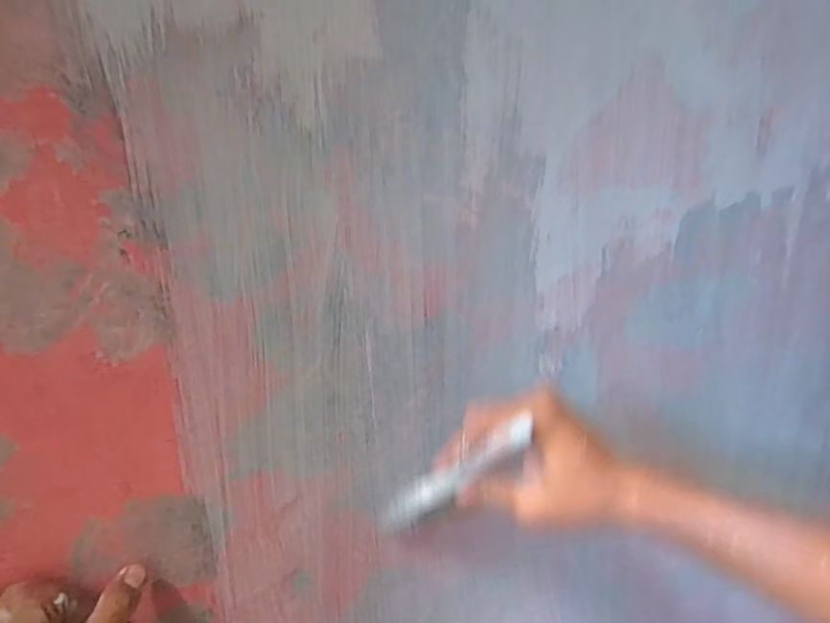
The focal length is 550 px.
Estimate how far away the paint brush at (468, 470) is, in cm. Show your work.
Edges: (379, 525), (533, 429)
Real size across the view ≈ 13.4 cm
Size in the image = √((533 - 379)² + (525 - 429)²) = 181 px
Distance from the camera = focal length × real size / size in the image = 550 × 13.4 / 181 = 40.7 cm
